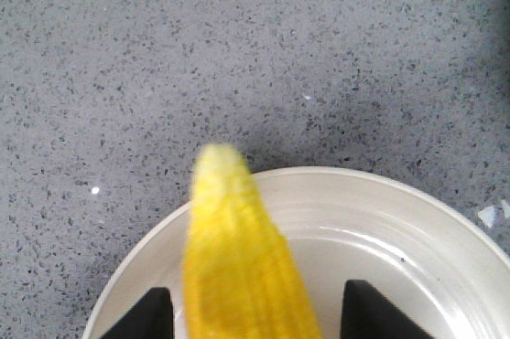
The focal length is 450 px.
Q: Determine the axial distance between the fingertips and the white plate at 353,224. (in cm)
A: 8.5
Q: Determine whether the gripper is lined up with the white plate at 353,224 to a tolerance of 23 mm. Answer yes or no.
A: no
